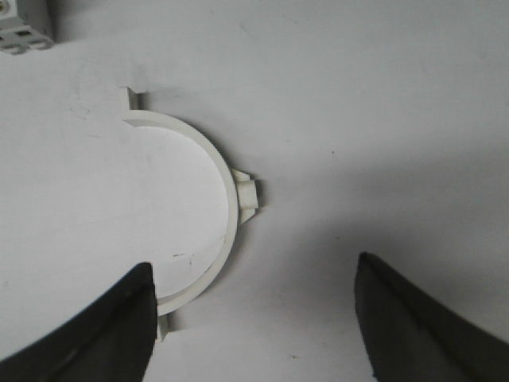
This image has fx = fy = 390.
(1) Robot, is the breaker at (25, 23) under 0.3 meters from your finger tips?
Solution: Yes.
